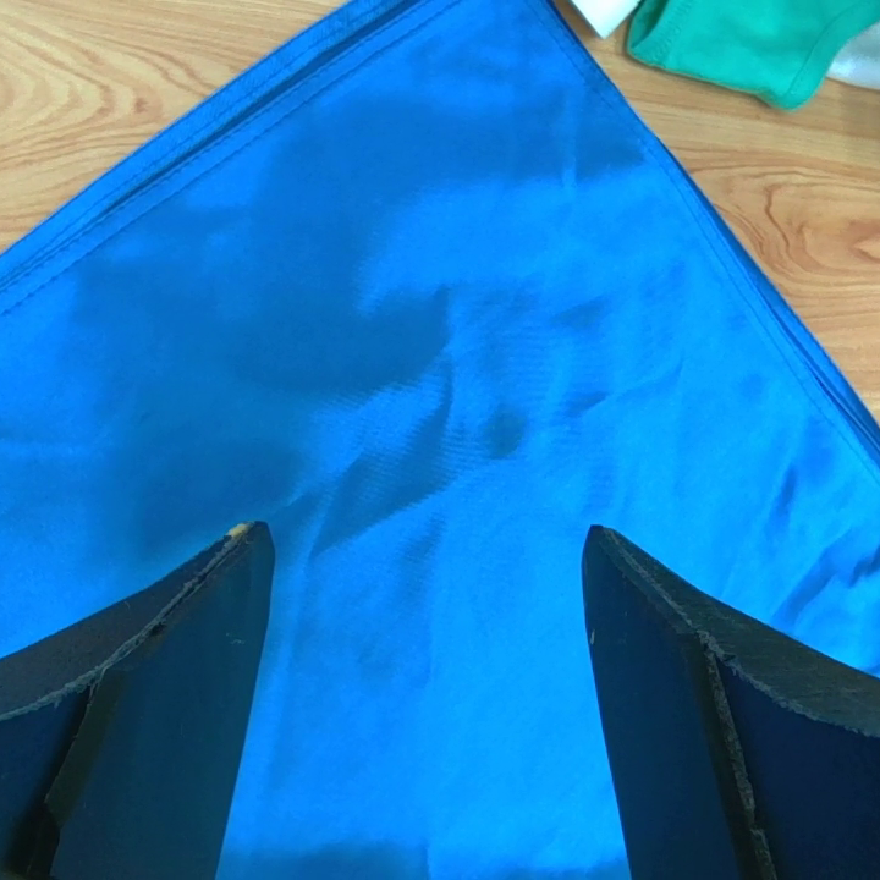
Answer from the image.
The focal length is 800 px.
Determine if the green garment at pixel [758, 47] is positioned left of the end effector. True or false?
False

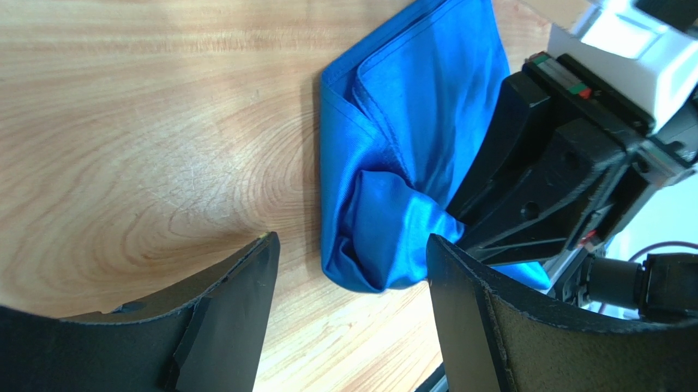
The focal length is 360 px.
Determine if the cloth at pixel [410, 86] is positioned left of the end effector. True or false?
False

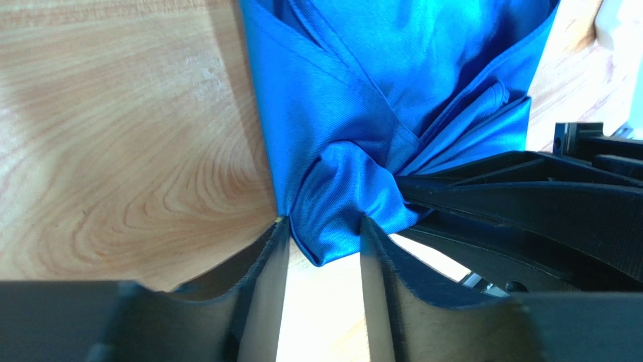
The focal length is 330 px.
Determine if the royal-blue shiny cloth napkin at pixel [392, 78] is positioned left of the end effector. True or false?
False

